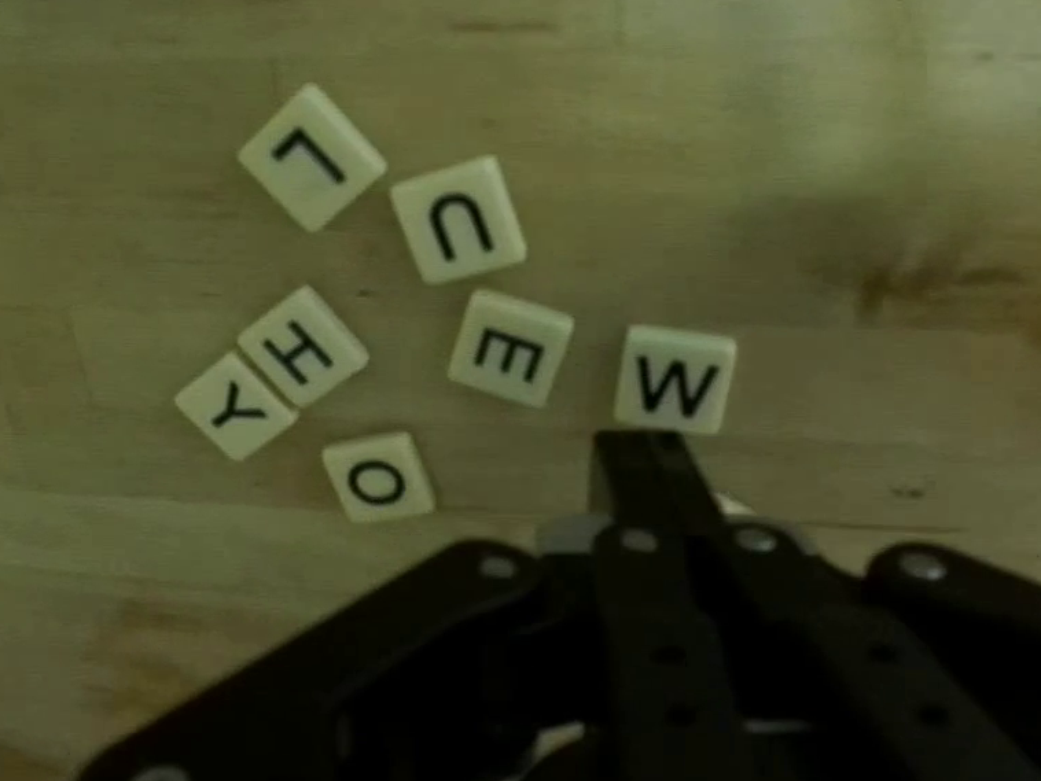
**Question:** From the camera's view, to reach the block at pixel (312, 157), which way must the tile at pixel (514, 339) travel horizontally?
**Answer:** left

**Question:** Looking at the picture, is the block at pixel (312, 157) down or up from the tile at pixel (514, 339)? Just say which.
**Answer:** up

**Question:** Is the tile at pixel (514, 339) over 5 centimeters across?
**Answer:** no

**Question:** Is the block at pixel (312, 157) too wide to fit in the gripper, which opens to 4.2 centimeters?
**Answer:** no

